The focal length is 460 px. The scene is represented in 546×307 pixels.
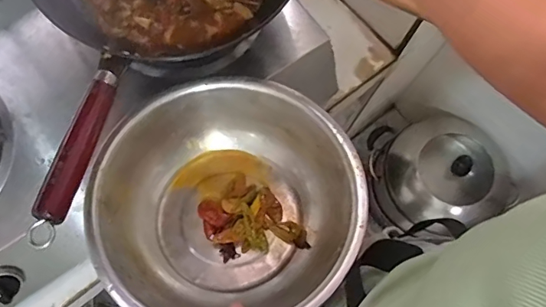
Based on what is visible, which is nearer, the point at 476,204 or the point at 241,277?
the point at 241,277

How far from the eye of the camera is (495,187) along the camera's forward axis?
3.759 ft

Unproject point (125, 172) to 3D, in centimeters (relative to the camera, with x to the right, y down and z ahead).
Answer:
(-16.9, 2.2, 50.9)

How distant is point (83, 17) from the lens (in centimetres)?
53.7

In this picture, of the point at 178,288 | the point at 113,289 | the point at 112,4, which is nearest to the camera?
the point at 113,289

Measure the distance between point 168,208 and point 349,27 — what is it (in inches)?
18.46

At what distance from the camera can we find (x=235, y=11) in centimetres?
58.1

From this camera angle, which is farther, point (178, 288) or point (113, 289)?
point (178, 288)

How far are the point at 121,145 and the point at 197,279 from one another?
0.577 ft

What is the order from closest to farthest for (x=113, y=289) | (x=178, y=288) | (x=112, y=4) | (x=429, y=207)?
(x=113, y=289) < (x=178, y=288) < (x=112, y=4) < (x=429, y=207)

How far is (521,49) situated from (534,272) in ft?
0.724

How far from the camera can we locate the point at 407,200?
3.690ft

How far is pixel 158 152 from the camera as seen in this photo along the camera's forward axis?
1.768ft

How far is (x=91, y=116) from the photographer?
1.517ft

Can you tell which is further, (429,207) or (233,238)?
(429,207)

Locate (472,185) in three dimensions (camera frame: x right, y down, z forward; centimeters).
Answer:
(47.3, 7.8, 114.2)

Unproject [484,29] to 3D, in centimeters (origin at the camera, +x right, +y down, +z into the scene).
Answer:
(16.3, -9.6, 37.3)

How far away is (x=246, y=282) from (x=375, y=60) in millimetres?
468

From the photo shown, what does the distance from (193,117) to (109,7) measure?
177mm

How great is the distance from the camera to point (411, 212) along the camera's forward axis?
108.5 centimetres

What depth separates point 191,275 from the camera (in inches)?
20.54

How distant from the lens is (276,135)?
1.855 ft

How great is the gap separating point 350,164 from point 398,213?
0.687 metres
